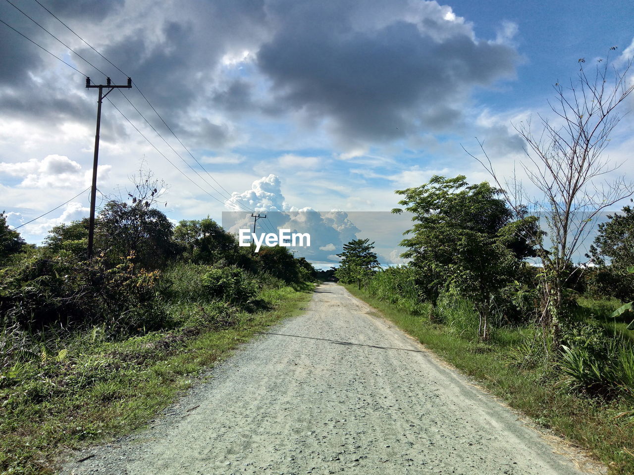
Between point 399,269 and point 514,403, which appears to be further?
point 399,269

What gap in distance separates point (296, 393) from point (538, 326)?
4490 mm

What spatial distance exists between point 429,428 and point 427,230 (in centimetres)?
774

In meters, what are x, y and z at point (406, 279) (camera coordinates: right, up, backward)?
(4.13, -1.96, -15.80)

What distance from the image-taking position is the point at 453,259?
8.45 metres

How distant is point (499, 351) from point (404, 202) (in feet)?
41.0

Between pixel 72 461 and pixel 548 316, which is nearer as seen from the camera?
pixel 72 461

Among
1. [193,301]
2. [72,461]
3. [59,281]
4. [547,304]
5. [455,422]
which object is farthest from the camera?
[193,301]

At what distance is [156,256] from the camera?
69.1ft

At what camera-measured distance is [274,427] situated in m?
3.38

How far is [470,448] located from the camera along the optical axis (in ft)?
10.2

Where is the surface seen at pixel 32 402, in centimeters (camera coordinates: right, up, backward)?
(-322, -186, -386)

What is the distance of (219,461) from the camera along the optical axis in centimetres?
275

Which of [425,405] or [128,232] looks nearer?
[425,405]

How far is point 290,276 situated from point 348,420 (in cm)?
3173

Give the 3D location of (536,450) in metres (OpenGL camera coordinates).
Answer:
(2.03, -1.97, -3.16)

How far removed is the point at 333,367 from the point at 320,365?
24 centimetres

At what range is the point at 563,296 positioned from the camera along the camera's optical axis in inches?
218

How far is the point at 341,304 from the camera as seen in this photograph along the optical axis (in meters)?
17.9

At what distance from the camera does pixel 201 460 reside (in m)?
2.75

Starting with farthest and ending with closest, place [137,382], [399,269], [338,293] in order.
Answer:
[338,293], [399,269], [137,382]

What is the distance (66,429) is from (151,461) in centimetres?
114

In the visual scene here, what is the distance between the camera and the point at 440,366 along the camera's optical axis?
6102 mm
